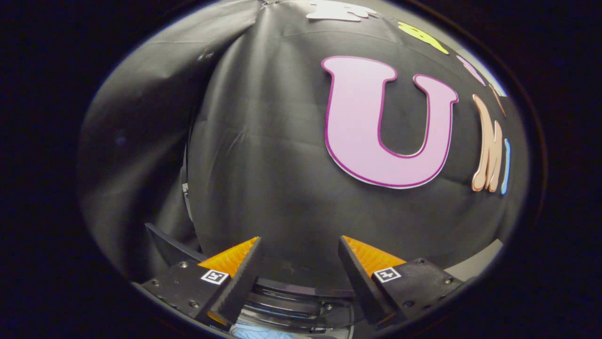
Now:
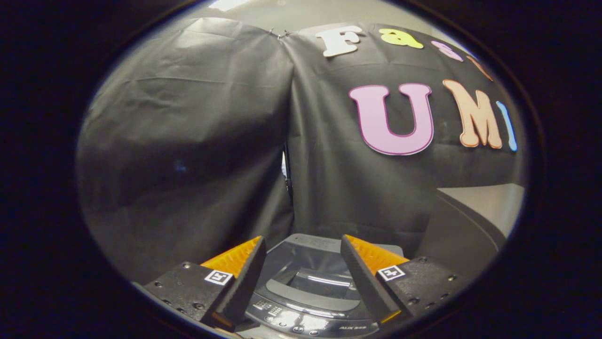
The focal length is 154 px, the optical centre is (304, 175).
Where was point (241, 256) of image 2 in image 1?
on the gripper
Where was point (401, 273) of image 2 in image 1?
on the gripper
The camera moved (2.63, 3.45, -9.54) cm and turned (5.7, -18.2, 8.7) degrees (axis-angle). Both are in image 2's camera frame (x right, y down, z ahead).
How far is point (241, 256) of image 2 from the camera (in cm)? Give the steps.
Match in image 1: it moves with the camera, so can't triangulate
Depth by eye: about 9.6 cm
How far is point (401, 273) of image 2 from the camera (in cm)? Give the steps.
Match in image 1: it moves with the camera, so can't triangulate
Depth by eye: about 5.7 cm
